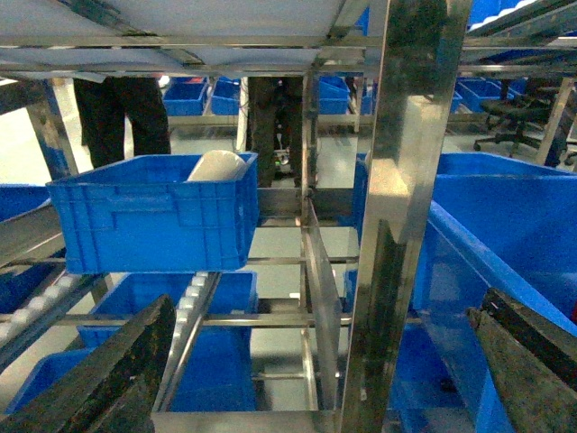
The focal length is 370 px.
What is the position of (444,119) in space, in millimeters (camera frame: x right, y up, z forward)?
(76, 56, 189)

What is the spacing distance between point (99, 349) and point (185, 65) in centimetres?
56.5

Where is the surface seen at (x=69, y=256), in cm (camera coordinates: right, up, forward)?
(-39.1, -5.1, 62.9)

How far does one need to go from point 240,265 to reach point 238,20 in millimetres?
415

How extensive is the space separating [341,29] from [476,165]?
2.488ft

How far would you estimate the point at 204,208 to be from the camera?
60.4cm

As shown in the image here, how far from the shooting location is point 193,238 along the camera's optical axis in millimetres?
621

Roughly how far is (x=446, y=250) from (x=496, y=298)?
0.954 ft

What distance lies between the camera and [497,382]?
0.093 metres

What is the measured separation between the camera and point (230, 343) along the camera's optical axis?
33.87 inches

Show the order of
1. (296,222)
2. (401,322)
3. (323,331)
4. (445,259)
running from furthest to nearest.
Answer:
(296,222), (323,331), (445,259), (401,322)

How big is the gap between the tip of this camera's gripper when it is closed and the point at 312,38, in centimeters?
36.3

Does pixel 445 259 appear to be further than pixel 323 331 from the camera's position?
No

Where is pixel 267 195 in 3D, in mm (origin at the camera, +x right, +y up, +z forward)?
(-84, 90, 1041)

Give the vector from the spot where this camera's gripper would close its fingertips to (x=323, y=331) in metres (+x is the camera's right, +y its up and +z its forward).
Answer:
(0.029, -0.126, 0.420)

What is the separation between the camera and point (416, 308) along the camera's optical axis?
55.1 cm

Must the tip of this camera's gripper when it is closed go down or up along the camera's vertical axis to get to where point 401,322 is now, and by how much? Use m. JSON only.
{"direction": "down", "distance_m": 0.045}

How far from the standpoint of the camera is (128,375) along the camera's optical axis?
0.076 meters

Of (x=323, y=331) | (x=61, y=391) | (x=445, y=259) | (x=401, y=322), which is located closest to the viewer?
(x=61, y=391)

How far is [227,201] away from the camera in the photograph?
603 mm

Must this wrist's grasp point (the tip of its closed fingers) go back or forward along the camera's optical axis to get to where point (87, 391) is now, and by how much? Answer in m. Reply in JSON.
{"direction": "back", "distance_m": 0.034}

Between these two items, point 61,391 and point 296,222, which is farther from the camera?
point 296,222

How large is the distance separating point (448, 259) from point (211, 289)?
1.338 feet

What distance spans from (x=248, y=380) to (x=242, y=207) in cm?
48.1

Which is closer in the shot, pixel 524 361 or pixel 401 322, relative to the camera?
pixel 524 361

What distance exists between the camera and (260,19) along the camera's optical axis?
0.323 meters

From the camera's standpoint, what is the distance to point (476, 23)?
21.18 inches
